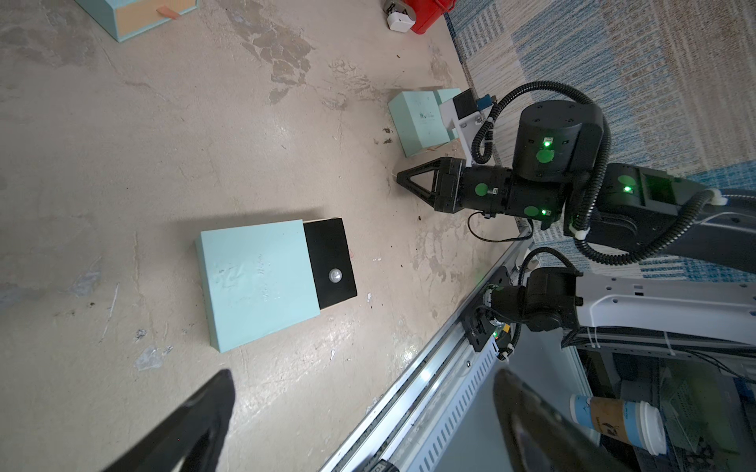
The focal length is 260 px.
The approach-axis offset between the TCP and the mint-green drawer-style jewelry box @ 258,282 is 12.1 cm.
The side of the gripper that the mint-green drawer-style jewelry box @ 258,282 is on is the left.
